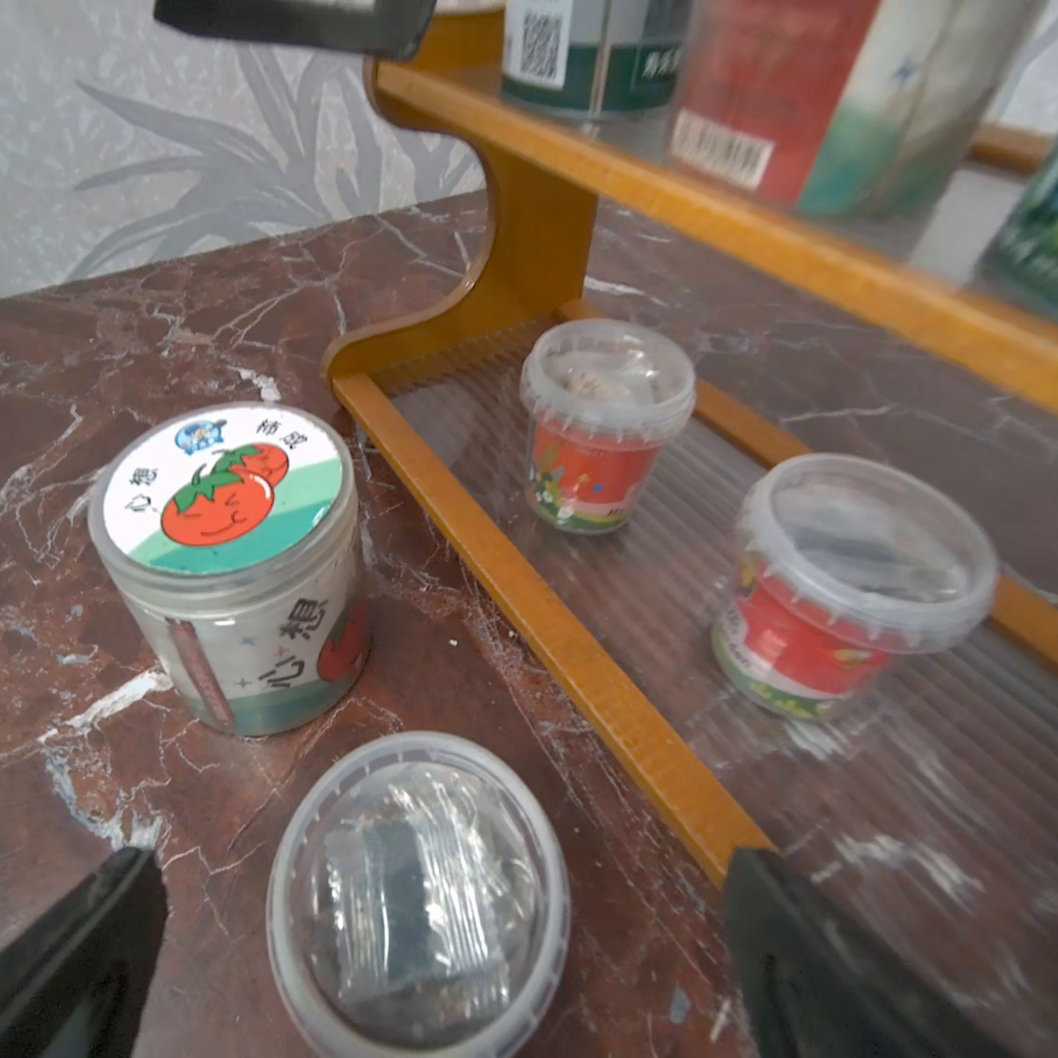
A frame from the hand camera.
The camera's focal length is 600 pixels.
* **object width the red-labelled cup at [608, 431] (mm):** 59
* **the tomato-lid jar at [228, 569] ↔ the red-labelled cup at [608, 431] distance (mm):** 144
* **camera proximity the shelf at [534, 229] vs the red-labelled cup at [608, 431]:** red-labelled cup
